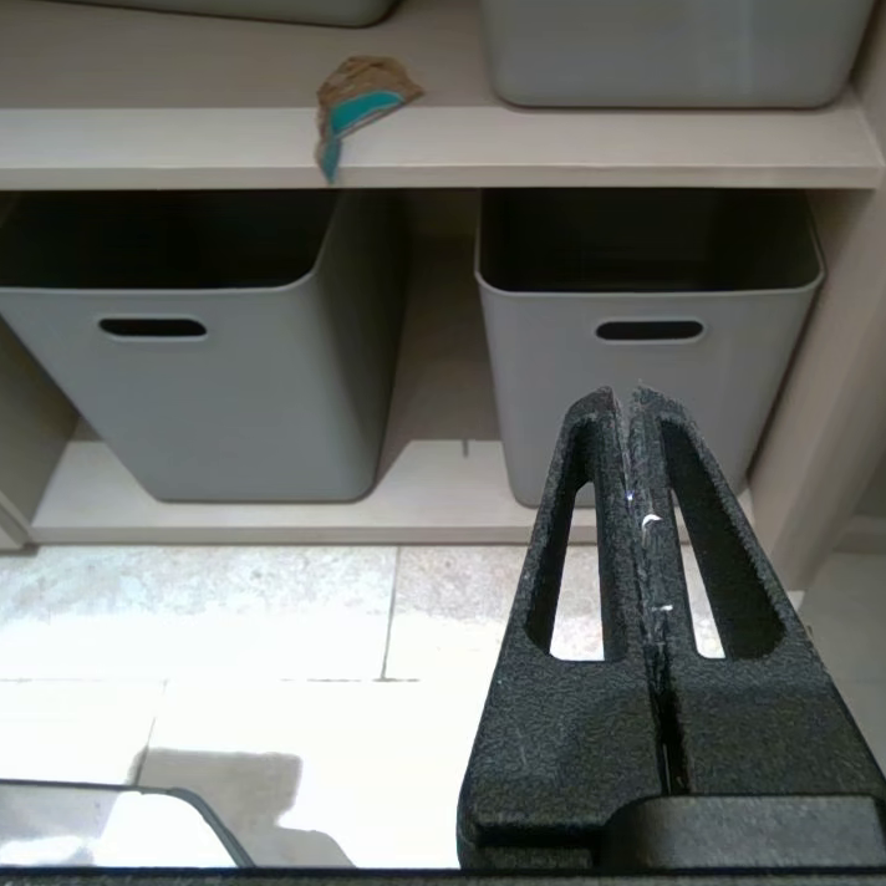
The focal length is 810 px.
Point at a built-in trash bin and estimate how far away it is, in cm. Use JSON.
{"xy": [630, 299], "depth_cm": 57.9}
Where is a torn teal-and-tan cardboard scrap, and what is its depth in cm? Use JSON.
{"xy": [370, 87], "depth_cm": 50.1}
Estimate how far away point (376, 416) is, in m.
0.817
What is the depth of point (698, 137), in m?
0.507
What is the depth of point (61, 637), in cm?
76.9
